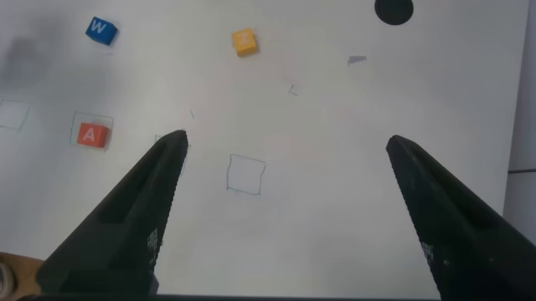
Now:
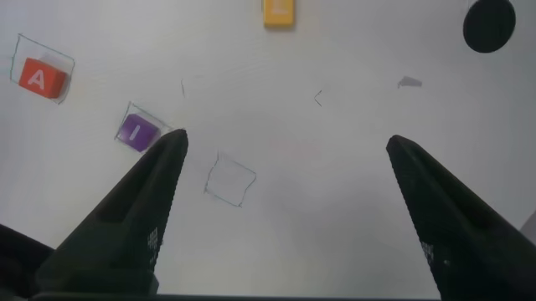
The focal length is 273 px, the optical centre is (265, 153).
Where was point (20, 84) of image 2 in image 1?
[78, 141]
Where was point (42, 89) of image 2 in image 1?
[93, 140]
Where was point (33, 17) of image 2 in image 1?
[83, 98]
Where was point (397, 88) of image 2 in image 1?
[348, 66]
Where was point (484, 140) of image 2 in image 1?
[436, 82]
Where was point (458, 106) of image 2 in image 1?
[401, 64]
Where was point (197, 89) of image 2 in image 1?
[202, 111]
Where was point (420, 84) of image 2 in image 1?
[364, 58]
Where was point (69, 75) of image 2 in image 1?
[111, 129]
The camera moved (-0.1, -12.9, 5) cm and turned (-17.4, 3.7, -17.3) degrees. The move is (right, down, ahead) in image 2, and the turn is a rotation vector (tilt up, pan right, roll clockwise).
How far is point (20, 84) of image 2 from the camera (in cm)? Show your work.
In image 1: (78, 141)
Lens distortion: small
Without the rotation = (78, 141) rotated by (17.4, -3.7, 17.3) degrees = (58, -16)
Disparity in y = -16 - 84 = -100 px
Pixels from centre = -16 - 153 = -169 px
Depth = (focal length * move down - pixels from centre * move ahead) / disparity = (273 * (-12.9) - (-169) * 5) / (-100) = (-3521.7 - (-845)) / (-100) = -2676.7 / (-100) = 26.8 cm
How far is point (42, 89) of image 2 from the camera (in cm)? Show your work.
In image 1: (93, 140)
Lens distortion: small
Without the rotation = (93, 140) rotated by (17.4, -3.7, 17.3) degrees = (76, -12)
Disparity in y = -12 - 89 = -101 px
Pixels from centre = -12 - 153 = -165 px
Depth = (focal length * move down - pixels from centre * move ahead) / disparity = (273 * (-12.9) - (-165) * 5) / (-101) = (-3521.7 - (-825)) / (-101) = -2696.7 / (-101) = 26.7 cm
